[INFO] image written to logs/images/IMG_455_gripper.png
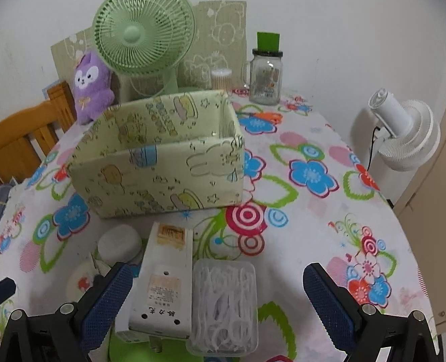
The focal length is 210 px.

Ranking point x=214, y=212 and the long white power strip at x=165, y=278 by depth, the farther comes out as point x=214, y=212.
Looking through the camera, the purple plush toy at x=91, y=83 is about 0.43 m away.
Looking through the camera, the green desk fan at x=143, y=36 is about 0.28 m away.
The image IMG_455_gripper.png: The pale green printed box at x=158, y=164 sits 0.19 m from the camera.
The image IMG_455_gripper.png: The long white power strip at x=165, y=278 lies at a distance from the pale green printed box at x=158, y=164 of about 0.11 m.
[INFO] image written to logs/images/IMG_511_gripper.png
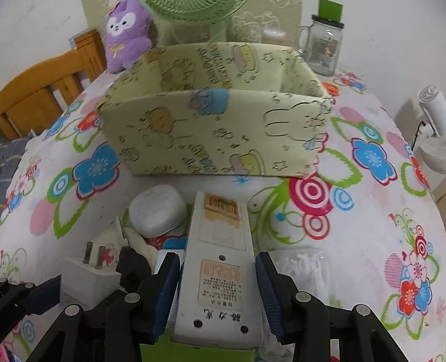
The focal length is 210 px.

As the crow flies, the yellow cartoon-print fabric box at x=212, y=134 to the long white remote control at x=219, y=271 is 0.11 m.
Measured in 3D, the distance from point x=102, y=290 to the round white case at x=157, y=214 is 0.08 m.
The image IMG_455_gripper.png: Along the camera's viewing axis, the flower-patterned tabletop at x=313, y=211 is 0.25 m out.
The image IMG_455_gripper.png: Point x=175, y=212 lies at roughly 0.25 m from the camera.
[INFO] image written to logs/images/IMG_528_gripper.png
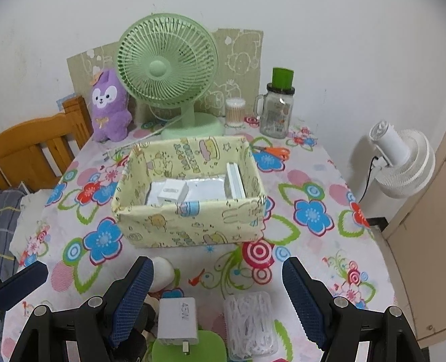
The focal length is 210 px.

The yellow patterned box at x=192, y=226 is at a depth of 0.26 m.
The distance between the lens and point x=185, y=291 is 0.25 m.
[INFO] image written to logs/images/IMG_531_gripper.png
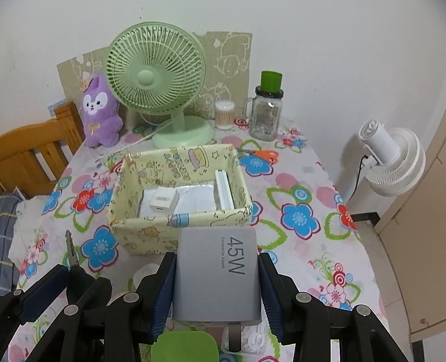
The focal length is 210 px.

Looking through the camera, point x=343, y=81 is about 0.56 m away.
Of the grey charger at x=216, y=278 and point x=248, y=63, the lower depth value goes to the grey charger at x=216, y=278.
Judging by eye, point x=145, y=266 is 0.28 m from the camera.
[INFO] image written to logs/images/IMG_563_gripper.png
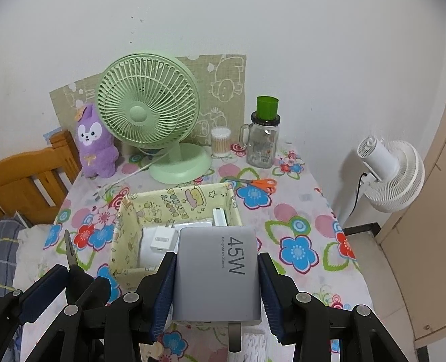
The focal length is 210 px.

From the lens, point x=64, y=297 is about 0.27 m away.
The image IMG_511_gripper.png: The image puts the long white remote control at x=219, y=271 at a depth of 0.11 m.
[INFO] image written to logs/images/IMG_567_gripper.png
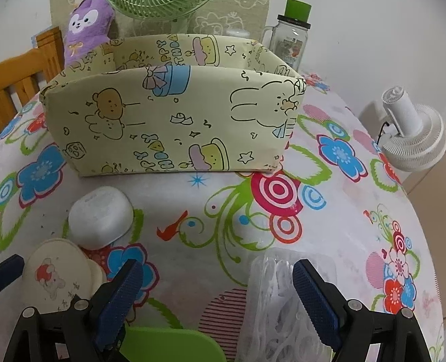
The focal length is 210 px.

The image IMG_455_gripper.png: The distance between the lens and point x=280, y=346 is 0.13 m.
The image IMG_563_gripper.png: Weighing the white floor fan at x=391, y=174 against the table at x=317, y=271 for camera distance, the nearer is the table.
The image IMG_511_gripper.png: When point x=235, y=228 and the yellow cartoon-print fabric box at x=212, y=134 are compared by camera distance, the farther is the yellow cartoon-print fabric box at x=212, y=134.
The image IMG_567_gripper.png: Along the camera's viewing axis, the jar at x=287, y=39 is 0.34 m out.
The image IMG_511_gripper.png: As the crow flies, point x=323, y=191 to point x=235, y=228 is 0.12 m.
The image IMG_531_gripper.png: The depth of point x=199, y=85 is 0.38 m.
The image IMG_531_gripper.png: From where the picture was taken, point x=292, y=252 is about 0.32 m away.
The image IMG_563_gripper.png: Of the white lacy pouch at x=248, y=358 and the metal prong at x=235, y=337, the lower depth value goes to the metal prong.
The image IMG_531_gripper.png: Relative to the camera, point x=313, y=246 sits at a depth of 0.32 m.
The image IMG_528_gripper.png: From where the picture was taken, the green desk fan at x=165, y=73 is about 0.34 m away.
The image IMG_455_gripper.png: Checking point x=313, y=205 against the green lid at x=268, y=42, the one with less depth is point x=313, y=205.
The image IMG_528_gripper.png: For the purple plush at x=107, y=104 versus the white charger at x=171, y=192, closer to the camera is the white charger.
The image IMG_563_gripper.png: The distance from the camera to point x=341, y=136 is 0.68 m.
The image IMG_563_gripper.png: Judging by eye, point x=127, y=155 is 0.62 m from the camera.
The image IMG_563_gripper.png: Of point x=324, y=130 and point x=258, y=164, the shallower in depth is point x=258, y=164.
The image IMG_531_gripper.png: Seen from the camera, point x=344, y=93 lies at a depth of 0.59 m.
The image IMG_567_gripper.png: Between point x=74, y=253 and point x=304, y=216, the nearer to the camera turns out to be point x=74, y=253.
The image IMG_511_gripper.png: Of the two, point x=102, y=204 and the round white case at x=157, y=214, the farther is point x=102, y=204.
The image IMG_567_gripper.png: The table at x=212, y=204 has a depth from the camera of 0.17 m.
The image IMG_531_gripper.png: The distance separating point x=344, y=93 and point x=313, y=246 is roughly 0.58 m.
